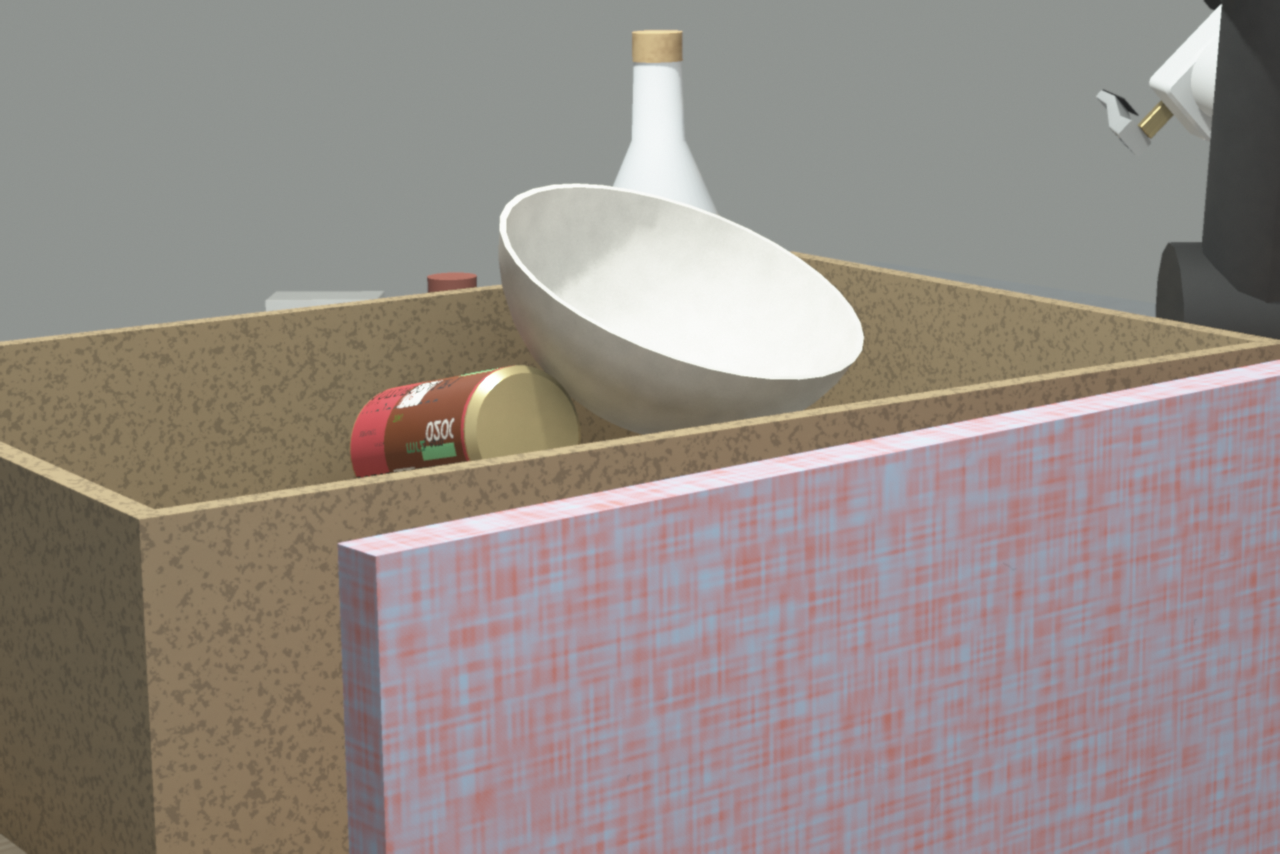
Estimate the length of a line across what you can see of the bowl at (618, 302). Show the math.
True size ≈ 17.5 cm
Edges: (498, 258), (836, 383)
Size in the image = √((836 − 498)² + (383 − 258)²) = 360 px
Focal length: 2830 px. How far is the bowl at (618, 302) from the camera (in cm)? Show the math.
Distance from the camera = focal length × true size / size in the image = 2830 × 17.5 / 360 = 137.6 cm
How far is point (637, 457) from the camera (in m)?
1.163
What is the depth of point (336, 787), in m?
1.108
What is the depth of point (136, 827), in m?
1.082
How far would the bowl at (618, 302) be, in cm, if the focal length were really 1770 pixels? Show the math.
Distance from the camera = focal length × true size / size in the image = 1770 × 17.5 / 360 = 86.0 cm
